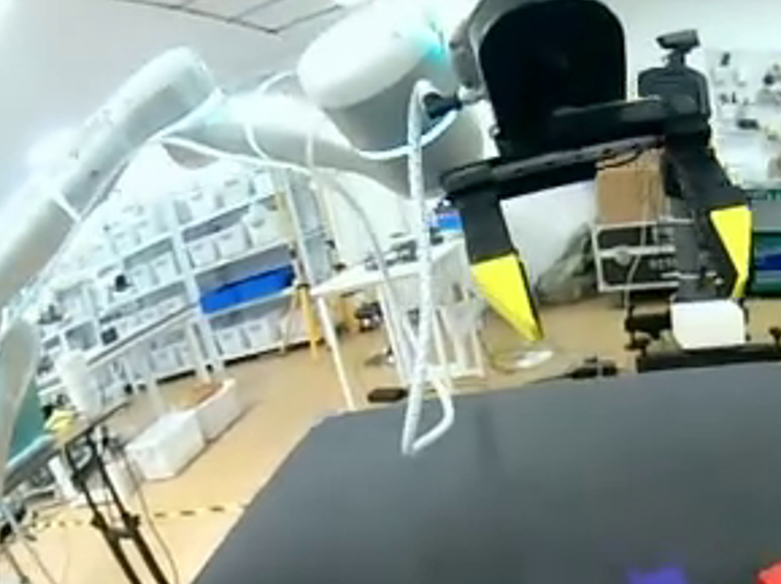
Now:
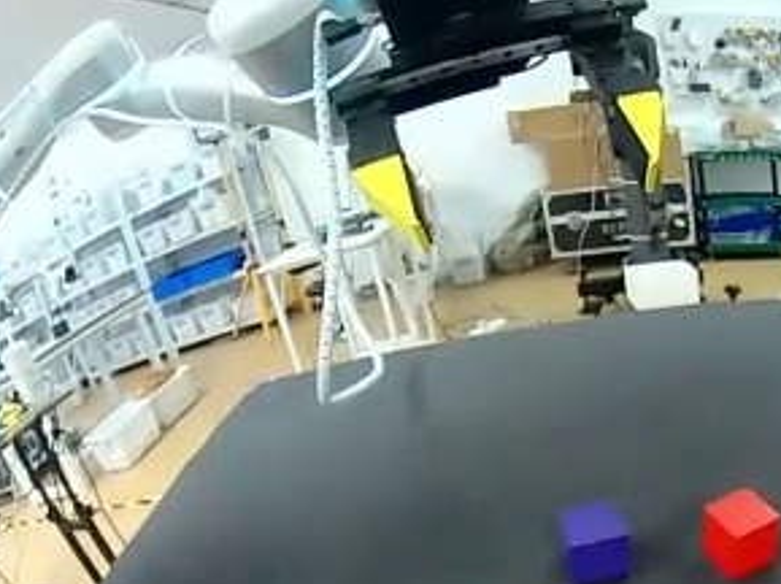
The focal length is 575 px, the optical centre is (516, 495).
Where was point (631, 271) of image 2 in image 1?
[677, 309]
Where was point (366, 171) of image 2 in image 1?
[478, 261]
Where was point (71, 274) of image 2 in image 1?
[121, 282]
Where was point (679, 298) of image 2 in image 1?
[725, 338]
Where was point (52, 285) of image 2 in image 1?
[102, 292]
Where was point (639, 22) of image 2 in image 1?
[692, 61]
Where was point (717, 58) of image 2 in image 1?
[765, 94]
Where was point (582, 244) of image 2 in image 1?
[630, 279]
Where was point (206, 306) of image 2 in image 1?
[254, 322]
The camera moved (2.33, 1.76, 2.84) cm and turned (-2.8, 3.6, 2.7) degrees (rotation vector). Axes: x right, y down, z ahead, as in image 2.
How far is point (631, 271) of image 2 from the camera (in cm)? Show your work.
Match in image 1: (677, 309)
Lens distortion: too large to triangulate
Depth: about 232.7 cm
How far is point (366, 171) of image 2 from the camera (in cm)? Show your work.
Match in image 1: (478, 261)
Lens distortion: too large to triangulate
Depth: about 19.2 cm
